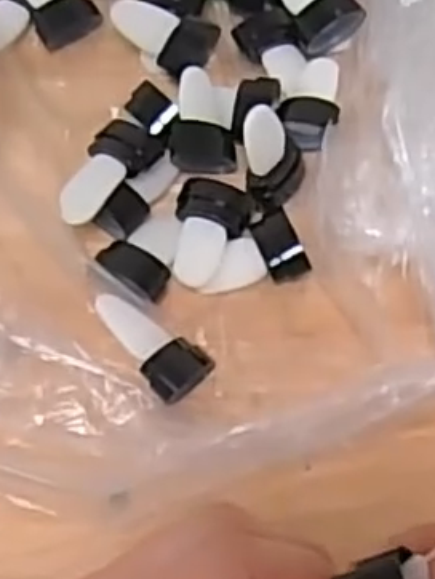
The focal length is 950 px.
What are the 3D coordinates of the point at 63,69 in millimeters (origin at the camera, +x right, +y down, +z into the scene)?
(-78, -111, 477)

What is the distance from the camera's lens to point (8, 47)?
481 millimetres

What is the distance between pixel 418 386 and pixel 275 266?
97 mm

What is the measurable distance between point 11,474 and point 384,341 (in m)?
0.157

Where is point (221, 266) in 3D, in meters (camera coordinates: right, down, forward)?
(0.002, -0.010, 0.413)

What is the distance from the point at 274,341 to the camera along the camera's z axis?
40.1 centimetres

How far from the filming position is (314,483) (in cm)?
37.7

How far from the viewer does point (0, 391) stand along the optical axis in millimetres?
382

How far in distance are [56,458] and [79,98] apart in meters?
0.187

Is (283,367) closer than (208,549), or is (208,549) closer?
(208,549)

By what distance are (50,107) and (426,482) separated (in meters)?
0.249

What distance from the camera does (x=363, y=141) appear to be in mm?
407

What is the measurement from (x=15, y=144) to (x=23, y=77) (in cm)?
3.9

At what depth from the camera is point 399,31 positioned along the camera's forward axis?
1.259 feet

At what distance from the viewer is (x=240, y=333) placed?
403 mm

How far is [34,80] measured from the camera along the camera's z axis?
46.8 cm

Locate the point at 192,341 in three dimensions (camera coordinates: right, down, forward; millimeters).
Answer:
(-10, 22, 397)

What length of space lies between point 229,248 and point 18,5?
18.8cm

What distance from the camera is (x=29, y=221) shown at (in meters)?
0.431
